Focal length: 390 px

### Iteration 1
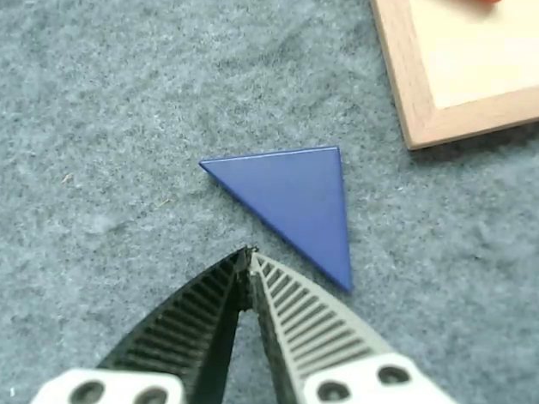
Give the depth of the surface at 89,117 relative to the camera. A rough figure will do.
147 millimeters

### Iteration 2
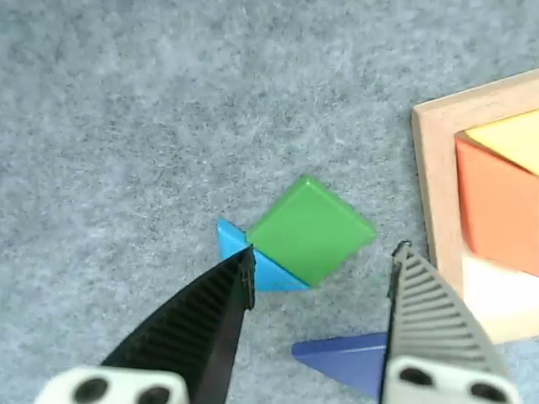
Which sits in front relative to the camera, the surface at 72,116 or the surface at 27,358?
the surface at 72,116

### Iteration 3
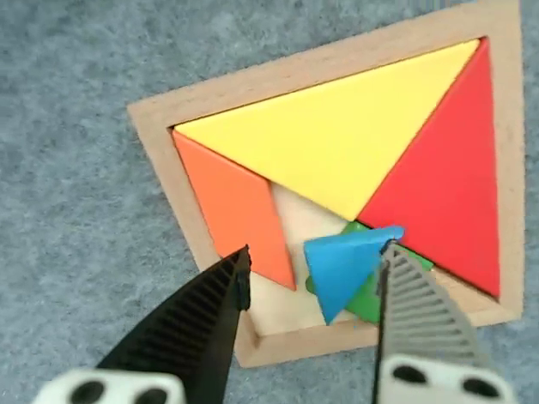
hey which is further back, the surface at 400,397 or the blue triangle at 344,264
the blue triangle at 344,264
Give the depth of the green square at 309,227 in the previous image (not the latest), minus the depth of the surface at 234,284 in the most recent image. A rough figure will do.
30 millimeters
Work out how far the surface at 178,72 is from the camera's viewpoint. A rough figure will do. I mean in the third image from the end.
142 millimeters
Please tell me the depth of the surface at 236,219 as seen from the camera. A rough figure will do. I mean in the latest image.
138 millimeters
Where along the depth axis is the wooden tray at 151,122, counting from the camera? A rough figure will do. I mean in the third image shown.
125 millimeters
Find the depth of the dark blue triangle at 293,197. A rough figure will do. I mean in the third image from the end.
122 millimeters
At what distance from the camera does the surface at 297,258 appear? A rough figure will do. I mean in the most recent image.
153 millimeters
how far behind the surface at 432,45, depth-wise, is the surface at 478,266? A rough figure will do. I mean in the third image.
32 millimeters
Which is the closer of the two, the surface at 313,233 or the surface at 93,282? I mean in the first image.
the surface at 313,233
